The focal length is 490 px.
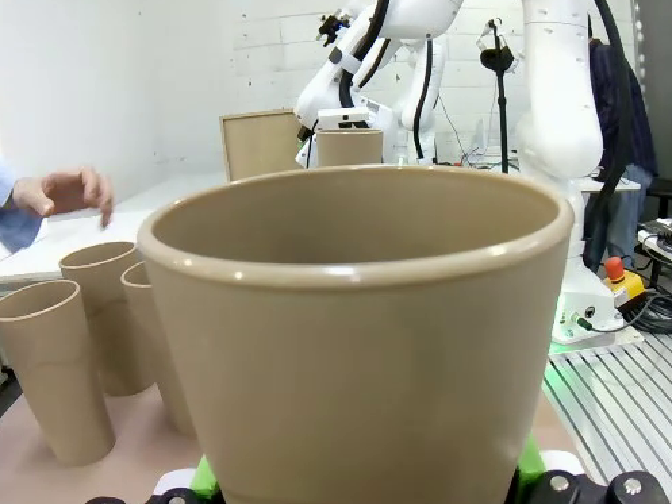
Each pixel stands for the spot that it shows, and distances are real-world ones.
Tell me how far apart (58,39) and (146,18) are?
113.7 centimetres

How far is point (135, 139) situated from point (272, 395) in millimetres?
3153

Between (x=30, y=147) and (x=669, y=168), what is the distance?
12.420ft

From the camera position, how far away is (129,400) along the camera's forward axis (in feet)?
1.622

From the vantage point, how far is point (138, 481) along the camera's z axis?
1.214ft

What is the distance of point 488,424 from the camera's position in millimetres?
72

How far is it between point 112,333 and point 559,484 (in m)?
0.482

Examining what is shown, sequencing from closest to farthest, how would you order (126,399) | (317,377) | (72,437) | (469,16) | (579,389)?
(317,377), (72,437), (126,399), (579,389), (469,16)

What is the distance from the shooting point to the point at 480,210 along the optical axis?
11.2cm

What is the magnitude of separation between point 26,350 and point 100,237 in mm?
1058

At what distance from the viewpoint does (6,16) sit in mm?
1540

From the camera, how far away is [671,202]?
2.290m

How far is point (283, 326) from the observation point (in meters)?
0.061

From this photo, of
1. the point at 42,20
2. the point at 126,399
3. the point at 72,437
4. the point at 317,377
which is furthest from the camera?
the point at 42,20

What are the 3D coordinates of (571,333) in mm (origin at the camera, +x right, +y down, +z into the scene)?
(411, 137, 781)

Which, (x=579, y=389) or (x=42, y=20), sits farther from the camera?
(x=42, y=20)

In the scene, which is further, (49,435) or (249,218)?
(49,435)

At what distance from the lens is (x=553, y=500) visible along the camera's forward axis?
8.3 cm

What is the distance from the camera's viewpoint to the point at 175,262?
6.5 cm

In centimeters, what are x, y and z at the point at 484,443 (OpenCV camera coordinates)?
(2.5, 3.1, 7.4)

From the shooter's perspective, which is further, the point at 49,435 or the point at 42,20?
the point at 42,20

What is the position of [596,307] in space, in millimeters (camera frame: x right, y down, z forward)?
(475, 96, 802)
